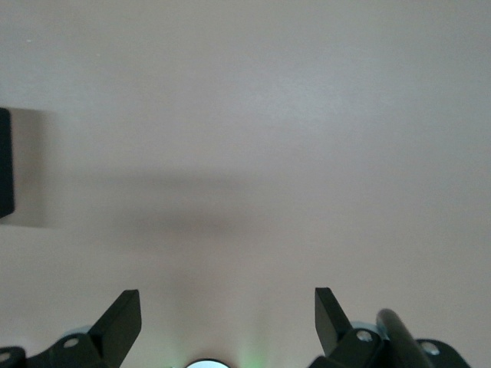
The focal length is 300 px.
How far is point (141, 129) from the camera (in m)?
0.597
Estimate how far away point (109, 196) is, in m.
0.623
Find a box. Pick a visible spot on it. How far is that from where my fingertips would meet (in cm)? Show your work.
Where the fingertips would meet: at (227, 293), depth ≈ 16.4 cm
Box: at (4, 162), depth ≈ 58.8 cm
Ahead = object depth - fingertip depth = 58.8 - 16.4 = 42.4 cm
Right of the fingertips ≈ -47.4 cm
Down from the fingertips ≈ -10.4 cm
Distance = sqrt(ahead^2 + right^2 + down^2) = sqrt(42.4^2 + (-47.4)^2 + (-10.4)^2) = 64.4 cm
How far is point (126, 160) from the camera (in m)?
0.609
